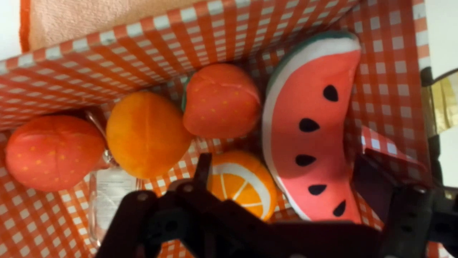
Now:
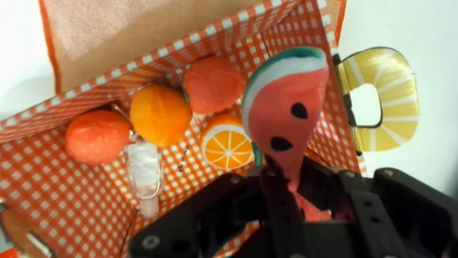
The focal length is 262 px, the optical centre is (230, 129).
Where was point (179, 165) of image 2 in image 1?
hidden
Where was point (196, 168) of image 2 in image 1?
hidden
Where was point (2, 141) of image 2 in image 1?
out of view
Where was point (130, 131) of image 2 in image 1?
[105, 151]
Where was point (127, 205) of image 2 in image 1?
[83, 255]
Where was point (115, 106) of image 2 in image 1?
[89, 115]
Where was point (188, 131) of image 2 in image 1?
[183, 161]
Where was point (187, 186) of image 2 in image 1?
hidden
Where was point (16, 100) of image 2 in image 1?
out of view
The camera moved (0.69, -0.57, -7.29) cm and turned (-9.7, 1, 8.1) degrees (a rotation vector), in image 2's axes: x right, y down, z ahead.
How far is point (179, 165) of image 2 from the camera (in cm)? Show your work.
Match in image 1: hidden, so can't triangulate
Depth by eye ≈ 29.3 cm
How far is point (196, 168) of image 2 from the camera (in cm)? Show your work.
Match in image 1: hidden, so can't triangulate
Depth by eye ≈ 29.6 cm
